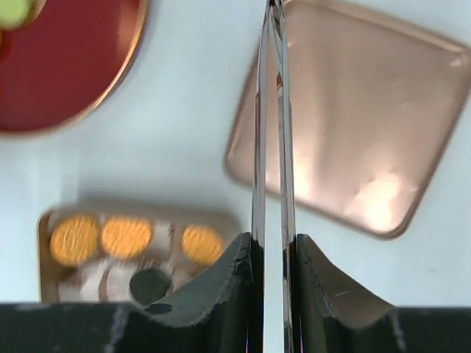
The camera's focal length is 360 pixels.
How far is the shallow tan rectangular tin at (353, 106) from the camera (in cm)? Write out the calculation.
Real size ≈ 18.4 cm
Edge pixels: (316, 209), (388, 15)
Apparent size = √((388 - 316)² + (209 - 15)²) = 207 px
Depth = focal length × real size / apparent size = 360 × 18.4 / 207 = 32.0 cm
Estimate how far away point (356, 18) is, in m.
0.318
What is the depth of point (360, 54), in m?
0.323
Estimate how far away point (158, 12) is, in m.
0.343
